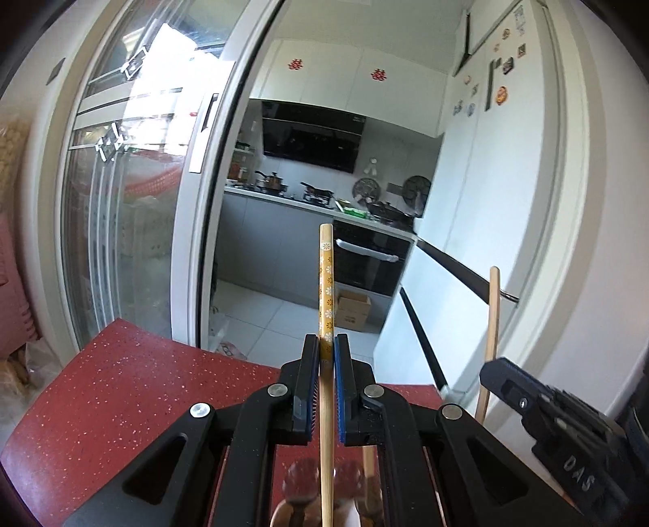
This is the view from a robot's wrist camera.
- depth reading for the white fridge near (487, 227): 57 centimetres
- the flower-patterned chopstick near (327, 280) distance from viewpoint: 13 centimetres
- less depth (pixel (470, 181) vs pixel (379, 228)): pixel (470, 181)
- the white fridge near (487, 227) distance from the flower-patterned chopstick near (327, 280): 63 centimetres
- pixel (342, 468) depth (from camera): 14 centimetres
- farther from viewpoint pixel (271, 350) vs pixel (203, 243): pixel (271, 350)
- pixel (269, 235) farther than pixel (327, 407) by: 171 centimetres
